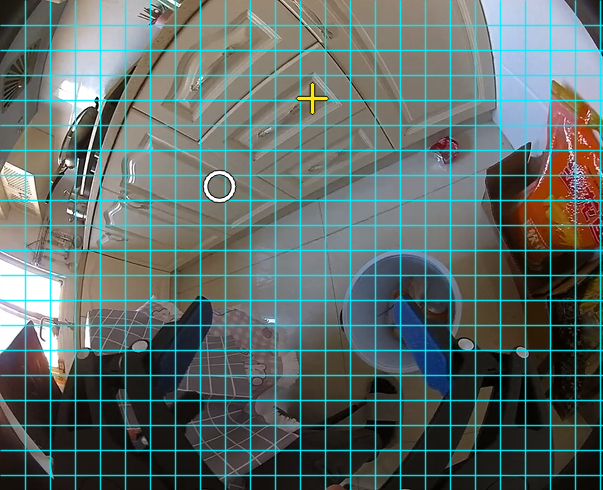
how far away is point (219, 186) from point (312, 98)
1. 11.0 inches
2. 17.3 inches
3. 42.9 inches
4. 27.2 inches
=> 2. 17.3 inches
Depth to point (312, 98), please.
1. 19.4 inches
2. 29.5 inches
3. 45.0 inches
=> 1. 19.4 inches
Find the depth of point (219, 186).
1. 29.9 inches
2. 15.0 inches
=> 1. 29.9 inches
